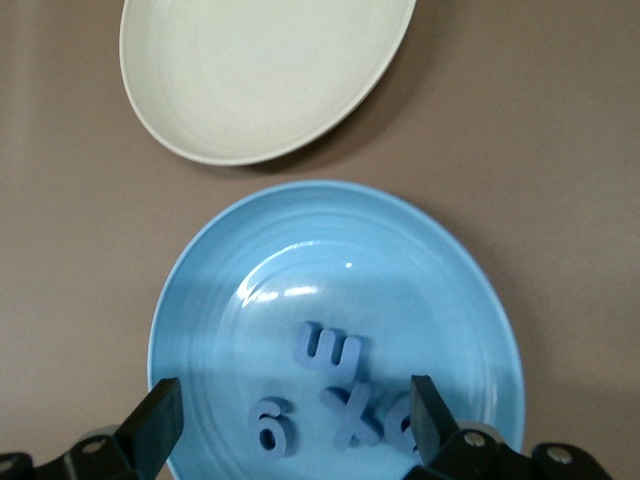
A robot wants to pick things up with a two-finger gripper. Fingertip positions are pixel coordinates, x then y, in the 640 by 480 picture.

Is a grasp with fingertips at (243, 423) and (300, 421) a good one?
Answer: Yes

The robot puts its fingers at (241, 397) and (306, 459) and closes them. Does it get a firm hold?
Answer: Yes

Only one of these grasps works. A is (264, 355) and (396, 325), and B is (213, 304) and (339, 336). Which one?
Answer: A

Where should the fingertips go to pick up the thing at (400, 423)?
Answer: [[307, 311], [400, 465]]

